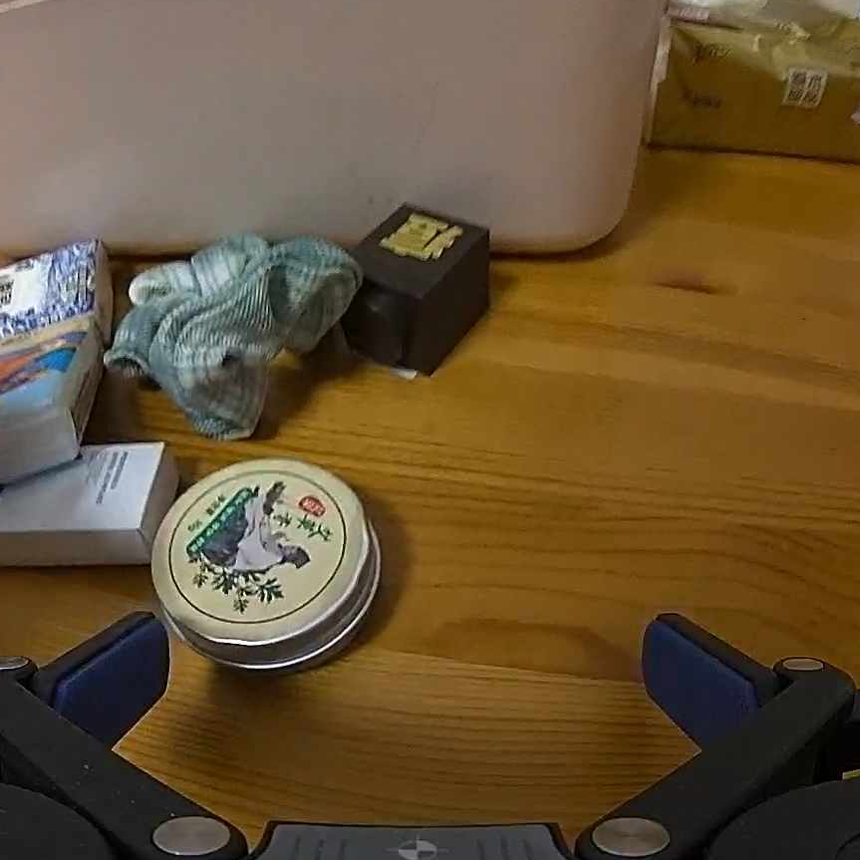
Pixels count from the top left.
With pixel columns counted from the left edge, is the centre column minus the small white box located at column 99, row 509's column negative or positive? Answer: positive
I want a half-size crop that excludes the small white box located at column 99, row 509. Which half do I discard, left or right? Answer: left
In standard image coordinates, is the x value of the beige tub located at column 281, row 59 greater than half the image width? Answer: no
